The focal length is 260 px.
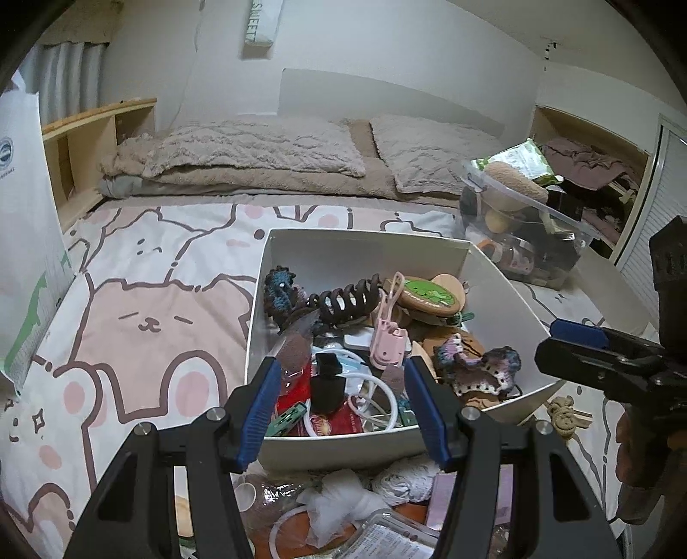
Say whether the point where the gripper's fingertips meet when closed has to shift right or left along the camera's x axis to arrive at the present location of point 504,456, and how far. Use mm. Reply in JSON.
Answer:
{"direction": "right", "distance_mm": 53}

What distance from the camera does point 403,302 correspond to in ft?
1.063

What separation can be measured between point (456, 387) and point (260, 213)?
20.56 inches

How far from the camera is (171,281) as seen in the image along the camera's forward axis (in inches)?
14.77

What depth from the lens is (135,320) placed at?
0.972 feet

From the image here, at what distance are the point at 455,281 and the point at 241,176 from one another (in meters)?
0.610

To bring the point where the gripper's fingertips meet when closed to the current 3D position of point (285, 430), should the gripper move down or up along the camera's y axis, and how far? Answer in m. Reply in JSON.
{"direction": "down", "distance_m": 0.078}

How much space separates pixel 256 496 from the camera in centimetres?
15.2

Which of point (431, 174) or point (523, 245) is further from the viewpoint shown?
point (431, 174)

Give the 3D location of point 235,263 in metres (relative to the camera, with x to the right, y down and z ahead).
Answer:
(-0.185, -0.055, 0.435)

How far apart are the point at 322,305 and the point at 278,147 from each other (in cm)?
60.7

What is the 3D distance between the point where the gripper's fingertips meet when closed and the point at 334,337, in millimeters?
184

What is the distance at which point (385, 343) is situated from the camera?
289 mm

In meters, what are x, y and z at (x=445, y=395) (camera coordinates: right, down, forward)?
(0.039, 0.038, 0.089)

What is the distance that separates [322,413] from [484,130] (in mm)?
1534

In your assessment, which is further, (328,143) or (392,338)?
(328,143)

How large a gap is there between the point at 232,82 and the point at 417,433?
4.092 ft

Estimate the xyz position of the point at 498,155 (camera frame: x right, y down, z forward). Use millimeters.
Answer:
(354, -313, 456)

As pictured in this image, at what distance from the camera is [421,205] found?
2.596 feet

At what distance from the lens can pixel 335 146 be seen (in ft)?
2.437

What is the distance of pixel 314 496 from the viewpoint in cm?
16.1

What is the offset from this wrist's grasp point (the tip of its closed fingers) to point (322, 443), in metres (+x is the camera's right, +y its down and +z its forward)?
(-0.011, 0.055, 0.011)

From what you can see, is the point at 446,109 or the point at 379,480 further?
the point at 446,109

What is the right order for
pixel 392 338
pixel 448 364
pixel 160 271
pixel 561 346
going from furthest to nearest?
pixel 160 271 → pixel 392 338 → pixel 448 364 → pixel 561 346

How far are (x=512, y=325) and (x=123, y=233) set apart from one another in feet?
2.466

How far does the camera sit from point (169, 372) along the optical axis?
10.33 inches

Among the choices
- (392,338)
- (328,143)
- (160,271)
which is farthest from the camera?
(328,143)
